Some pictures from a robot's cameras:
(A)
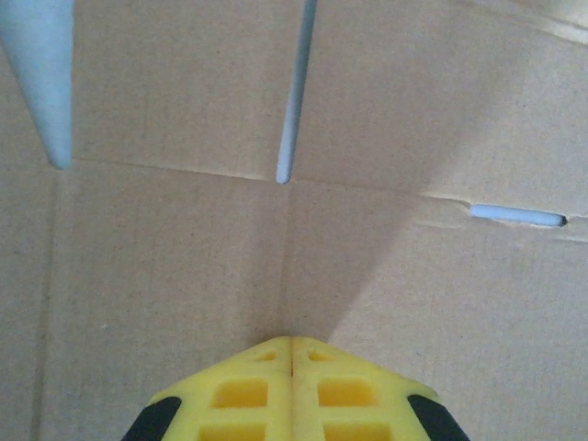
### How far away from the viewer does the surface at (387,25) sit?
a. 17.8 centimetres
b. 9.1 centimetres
b

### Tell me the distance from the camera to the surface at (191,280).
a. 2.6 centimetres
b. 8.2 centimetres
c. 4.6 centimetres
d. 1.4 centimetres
b

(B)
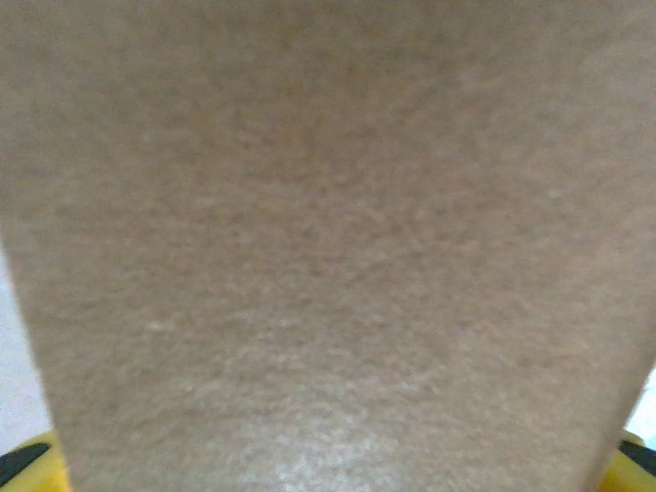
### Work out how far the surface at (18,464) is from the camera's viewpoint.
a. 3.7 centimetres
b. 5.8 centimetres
b

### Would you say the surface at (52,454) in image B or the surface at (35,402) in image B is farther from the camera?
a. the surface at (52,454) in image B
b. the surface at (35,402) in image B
b

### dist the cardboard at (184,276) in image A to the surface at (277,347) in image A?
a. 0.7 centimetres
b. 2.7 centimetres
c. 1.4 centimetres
b

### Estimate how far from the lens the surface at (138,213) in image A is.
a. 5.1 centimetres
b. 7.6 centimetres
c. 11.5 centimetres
b

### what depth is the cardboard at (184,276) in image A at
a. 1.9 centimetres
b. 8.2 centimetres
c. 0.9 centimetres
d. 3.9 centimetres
b

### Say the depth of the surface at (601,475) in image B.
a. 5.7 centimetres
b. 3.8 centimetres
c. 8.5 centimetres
a

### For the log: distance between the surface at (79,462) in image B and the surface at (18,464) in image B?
0.8 centimetres

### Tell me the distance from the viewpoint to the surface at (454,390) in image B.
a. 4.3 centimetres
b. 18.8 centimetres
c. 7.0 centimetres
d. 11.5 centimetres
a

